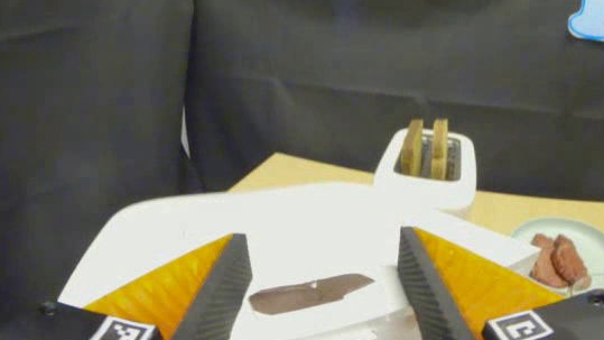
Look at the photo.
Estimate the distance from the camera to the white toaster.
49.4 centimetres
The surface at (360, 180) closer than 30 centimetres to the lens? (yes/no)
No
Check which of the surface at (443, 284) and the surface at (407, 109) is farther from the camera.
The surface at (407, 109)
